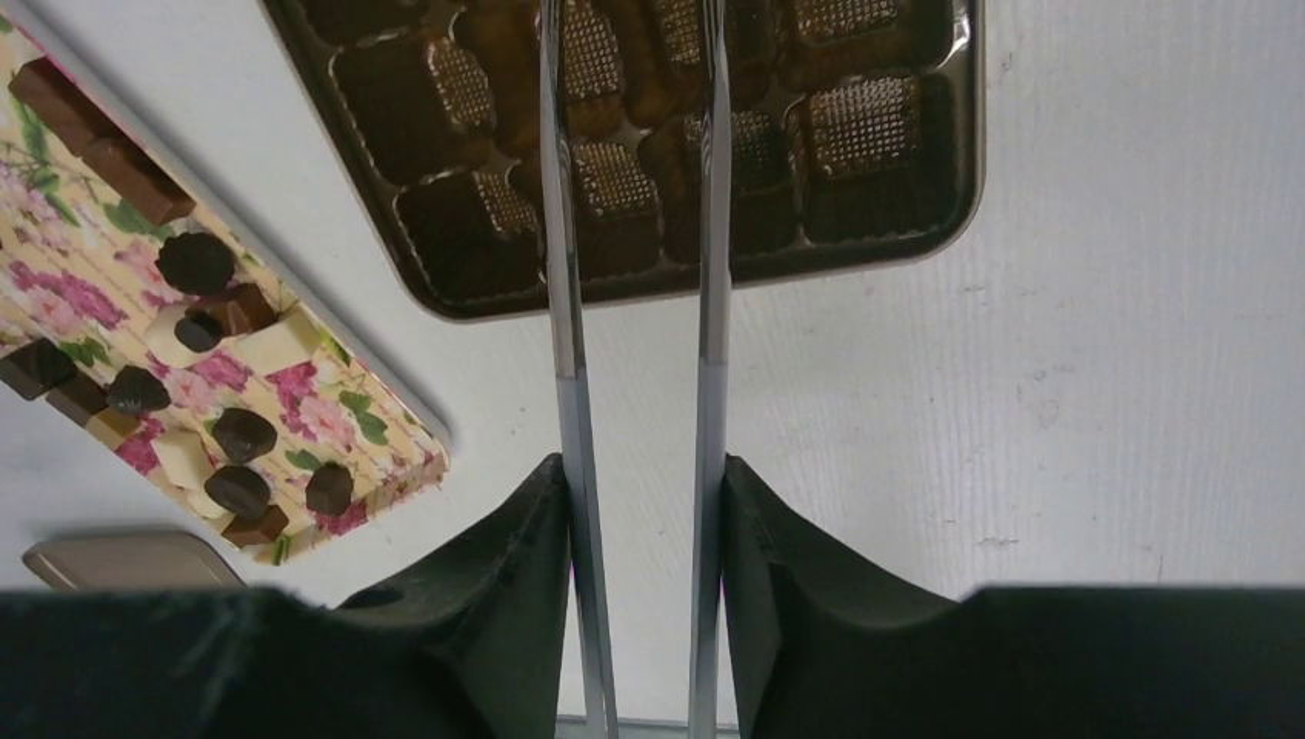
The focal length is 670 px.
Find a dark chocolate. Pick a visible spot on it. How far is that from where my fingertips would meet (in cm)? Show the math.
Where the fingertips would meet: at (647, 455), depth: about 14.9 cm
Dark chocolate: at (242, 430), depth: about 35.9 cm
Forward = object depth - fingertip depth = 35.9 - 14.9 = 21.0 cm
Right of the fingertips: about -22.2 cm
Down from the fingertips: about 1.2 cm
Straight-line distance = sqrt(forward^2 + right^2 + down^2) = sqrt(21.0^2 + (-22.2)^2 + 1.2^2) = 30.6 cm
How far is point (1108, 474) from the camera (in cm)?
27.5
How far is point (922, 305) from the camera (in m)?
0.252
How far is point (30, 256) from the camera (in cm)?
33.5
